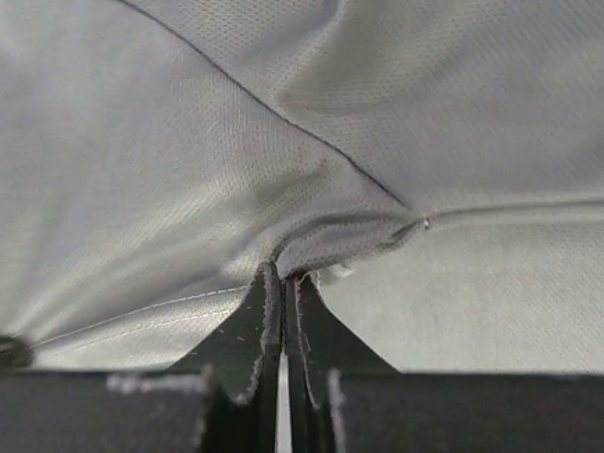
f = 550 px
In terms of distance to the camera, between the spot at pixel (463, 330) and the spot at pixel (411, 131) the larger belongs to the spot at pixel (463, 330).
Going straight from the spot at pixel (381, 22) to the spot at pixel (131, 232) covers 11.8 cm.
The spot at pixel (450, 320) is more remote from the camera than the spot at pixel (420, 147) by 2.9 cm.
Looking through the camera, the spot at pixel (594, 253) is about 14.6 cm away.
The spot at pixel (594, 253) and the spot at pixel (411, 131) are 5.9 cm apart.
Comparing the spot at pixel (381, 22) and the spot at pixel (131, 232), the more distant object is the spot at pixel (131, 232).
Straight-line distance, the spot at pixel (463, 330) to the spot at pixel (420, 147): 6.5 cm.
